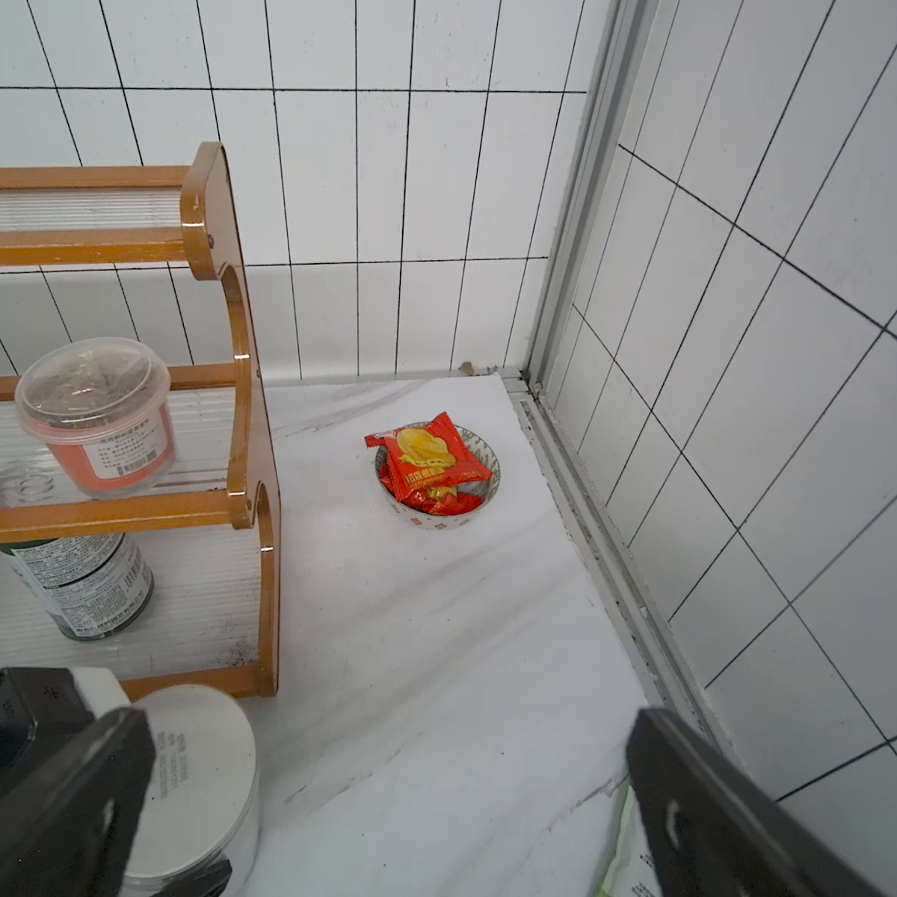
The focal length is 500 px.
Question: What's the lateral misalignment of the printed label near (128, 453) relative to the jaws?
Answer: My estimate is 15.3 centimetres left.

Question: From the wrist camera view, how far is the white-lidded jar near (93, 394) from the fingertips?
Answer: It measures 25.6 centimetres.

Question: Which way is the small patterned bowl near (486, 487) from the fingertips, left or right, and how far?
Answer: My estimate is 8.6 centimetres right.

